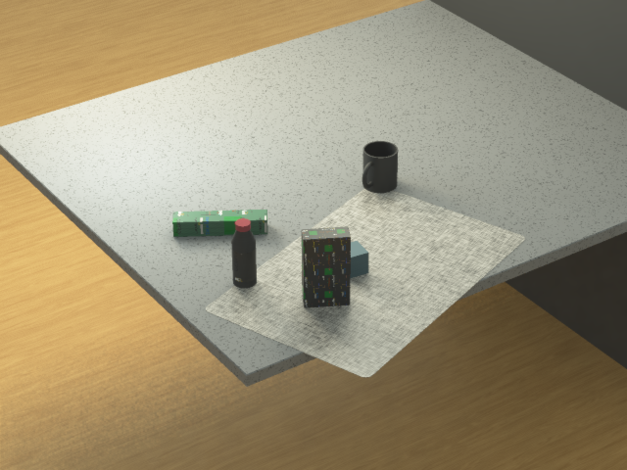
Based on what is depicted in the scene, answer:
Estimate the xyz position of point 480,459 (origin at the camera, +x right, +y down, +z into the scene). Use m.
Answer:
(0.398, 0.535, 4.013)

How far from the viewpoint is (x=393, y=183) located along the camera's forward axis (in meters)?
3.685

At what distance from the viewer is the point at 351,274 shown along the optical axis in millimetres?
3397

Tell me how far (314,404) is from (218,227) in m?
0.821

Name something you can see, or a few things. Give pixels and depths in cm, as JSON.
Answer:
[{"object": "bottle", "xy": [244, 255], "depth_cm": 333.1}]

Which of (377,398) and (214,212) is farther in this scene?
(377,398)

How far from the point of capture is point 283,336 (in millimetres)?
3234

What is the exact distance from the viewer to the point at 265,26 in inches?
238.23

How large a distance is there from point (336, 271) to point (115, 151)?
806 mm

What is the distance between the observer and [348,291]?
3.302 meters

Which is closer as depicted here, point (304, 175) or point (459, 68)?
point (304, 175)

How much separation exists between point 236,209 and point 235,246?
31.7 centimetres

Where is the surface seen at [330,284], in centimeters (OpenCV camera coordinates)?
(3.3, 9.7, 328.9)

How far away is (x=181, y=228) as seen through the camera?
138.91 inches

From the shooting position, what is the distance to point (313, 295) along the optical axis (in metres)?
3.298

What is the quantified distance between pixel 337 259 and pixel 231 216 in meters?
0.362

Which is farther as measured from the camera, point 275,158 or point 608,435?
point 608,435

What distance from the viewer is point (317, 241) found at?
3.233m
